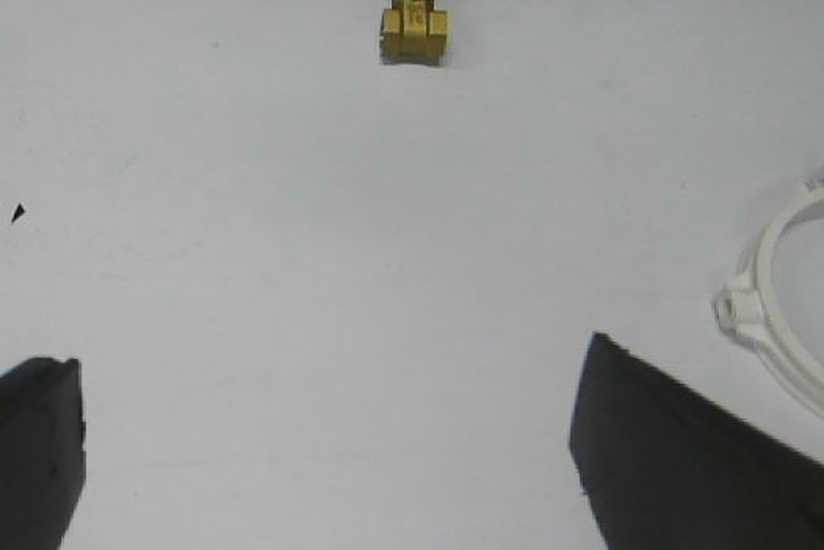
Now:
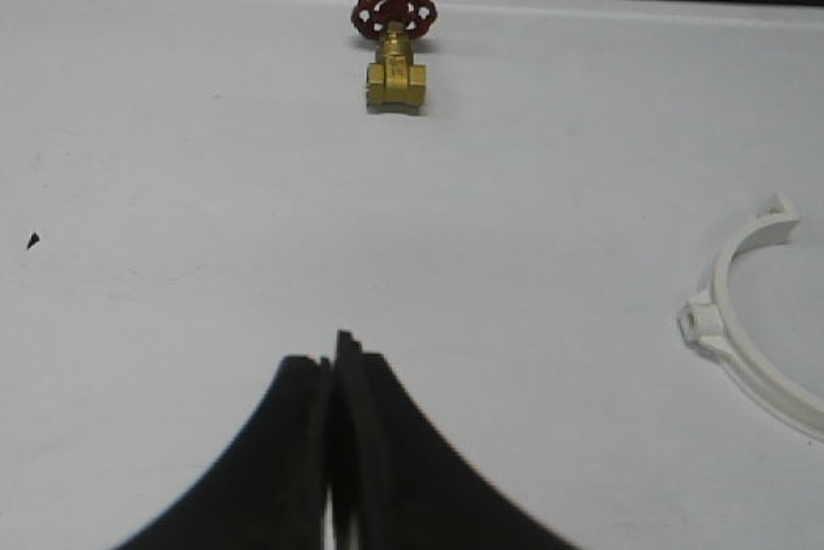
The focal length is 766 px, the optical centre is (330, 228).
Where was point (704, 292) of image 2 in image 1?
[744, 275]
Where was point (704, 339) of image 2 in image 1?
[741, 327]
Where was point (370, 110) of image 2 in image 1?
[385, 61]
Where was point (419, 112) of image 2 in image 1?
[438, 62]
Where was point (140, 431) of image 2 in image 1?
[136, 428]
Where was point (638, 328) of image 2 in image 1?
[670, 314]
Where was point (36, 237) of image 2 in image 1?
[21, 209]
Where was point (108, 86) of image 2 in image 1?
[97, 32]
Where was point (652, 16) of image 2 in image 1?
out of view
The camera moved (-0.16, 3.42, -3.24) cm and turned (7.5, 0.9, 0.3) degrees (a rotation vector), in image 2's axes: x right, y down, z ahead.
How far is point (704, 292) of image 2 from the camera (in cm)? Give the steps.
Match in image 1: (744, 275)
Lens distortion: small
Without the rotation = (744, 275) rotated by (-7.5, -0.9, -0.3) degrees = (736, 374)
Shift in y = 374 - 292 = 82 px
Pixels from centre = 374 - 228 = 146 px
Depth = (focal length × move down - pixels from centre × move ahead) / shift = (766 × 3.42 - 146 × (-3.24)) / 82 = (2619.72 - (-473.04)) / 82 = 3092.76 / 82 = 37.7 cm
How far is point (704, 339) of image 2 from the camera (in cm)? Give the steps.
Match in image 1: (741, 327)
Lens distortion: small
Without the rotation = (741, 327) rotated by (-7.5, -0.9, -0.3) degrees = (737, 428)
Shift in y = 428 - 339 = 89 px
Pixels from centre = 428 - 228 = 200 px
Depth = (focal length × move down - pixels from centre × move ahead) / shift = (766 × 3.42 - 200 × (-3.24)) / 89 = (2619.72 - (-648)) / 89 = 3267.72 / 89 = 36.7 cm
